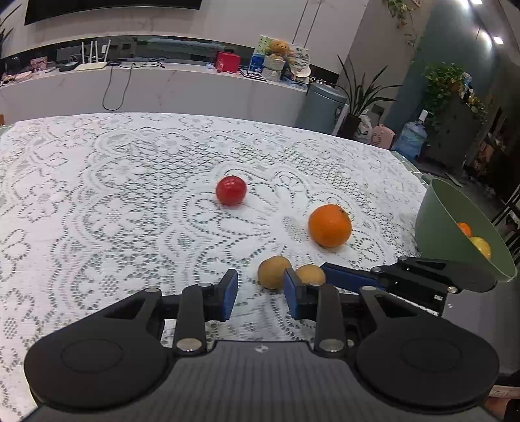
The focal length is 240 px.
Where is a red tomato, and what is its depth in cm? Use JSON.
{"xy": [231, 188], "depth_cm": 23.4}
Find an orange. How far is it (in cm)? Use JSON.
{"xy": [329, 221], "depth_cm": 22.6}
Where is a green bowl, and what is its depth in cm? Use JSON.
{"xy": [452, 242], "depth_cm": 20.9}
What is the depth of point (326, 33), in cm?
139.1
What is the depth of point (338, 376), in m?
0.046
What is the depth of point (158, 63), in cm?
117.3
